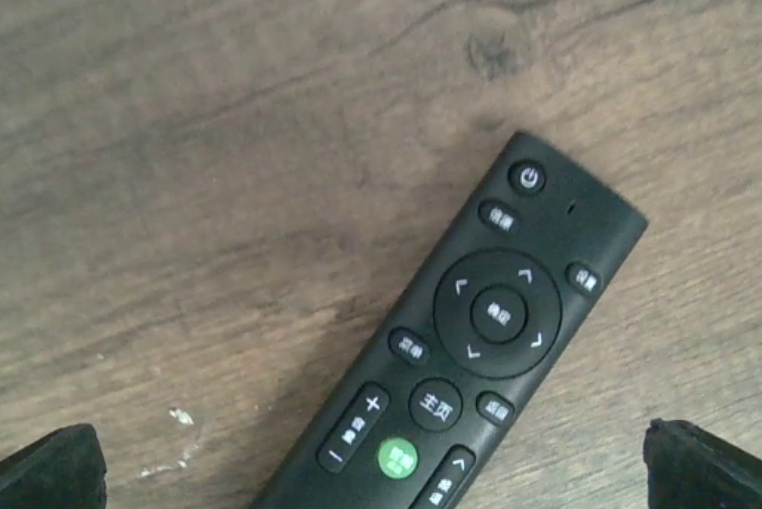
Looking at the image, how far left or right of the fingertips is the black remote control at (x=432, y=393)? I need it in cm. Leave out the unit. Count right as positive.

1.4

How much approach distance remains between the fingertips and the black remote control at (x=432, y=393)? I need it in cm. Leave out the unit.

3.3

